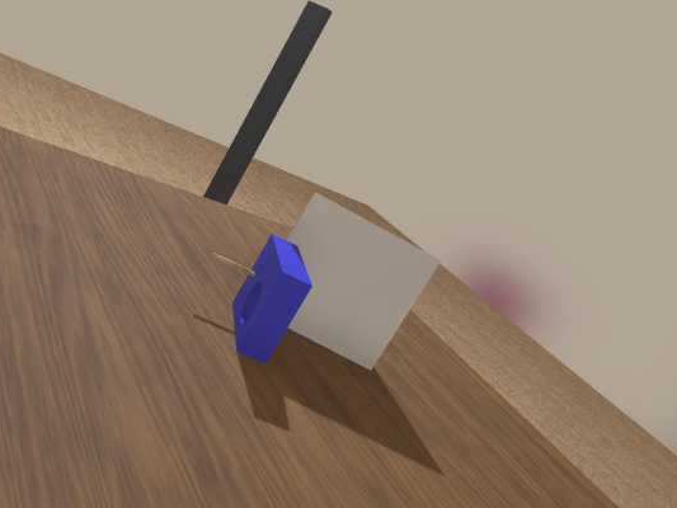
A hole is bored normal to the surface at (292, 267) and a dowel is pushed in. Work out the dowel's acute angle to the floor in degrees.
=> 90
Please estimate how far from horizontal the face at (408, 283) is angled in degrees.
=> 90
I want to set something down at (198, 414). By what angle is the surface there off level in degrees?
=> 0
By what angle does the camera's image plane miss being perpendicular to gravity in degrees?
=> 77
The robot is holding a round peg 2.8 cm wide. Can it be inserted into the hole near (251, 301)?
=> Yes.
